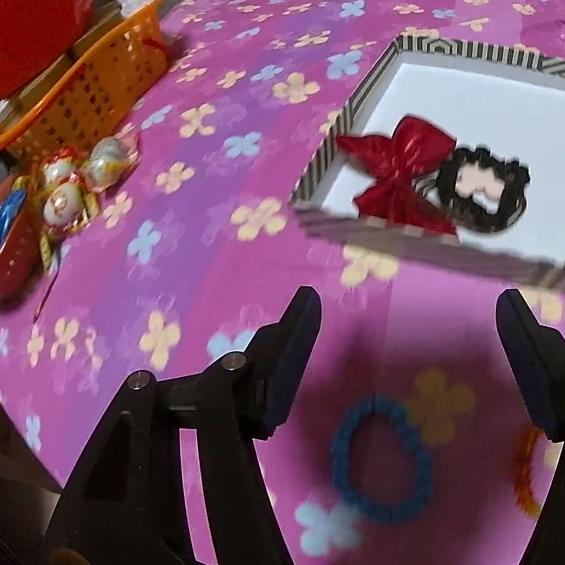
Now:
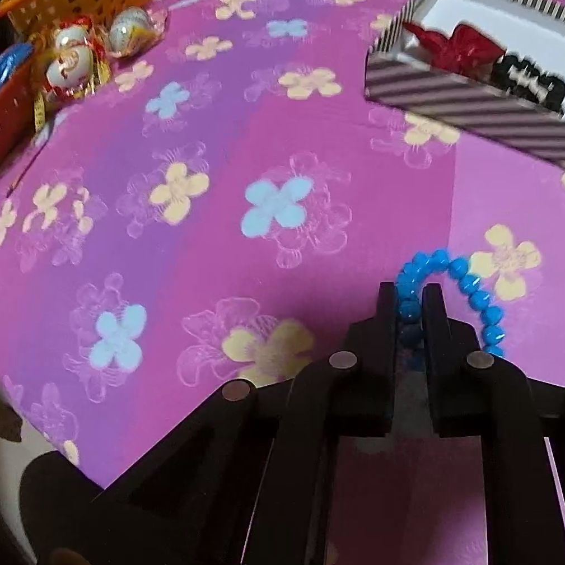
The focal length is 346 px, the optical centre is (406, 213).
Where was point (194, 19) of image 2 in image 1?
[161, 141]
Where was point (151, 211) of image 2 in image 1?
[142, 356]
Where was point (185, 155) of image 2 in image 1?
[160, 305]
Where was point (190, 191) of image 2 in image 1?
[167, 341]
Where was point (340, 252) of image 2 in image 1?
hidden
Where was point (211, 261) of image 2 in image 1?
hidden
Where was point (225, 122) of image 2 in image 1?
[189, 270]
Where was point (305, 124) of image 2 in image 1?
[252, 271]
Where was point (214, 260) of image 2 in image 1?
hidden
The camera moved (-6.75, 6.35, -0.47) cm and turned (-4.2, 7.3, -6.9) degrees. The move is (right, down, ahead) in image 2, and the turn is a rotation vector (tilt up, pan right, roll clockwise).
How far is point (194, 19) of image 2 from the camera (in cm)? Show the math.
In image 1: (161, 141)
Lens distortion: too large to triangulate
Depth ≈ 25.5 cm
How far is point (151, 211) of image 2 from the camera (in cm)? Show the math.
In image 1: (142, 356)
Lens distortion: too large to triangulate
Depth ≈ 15.3 cm
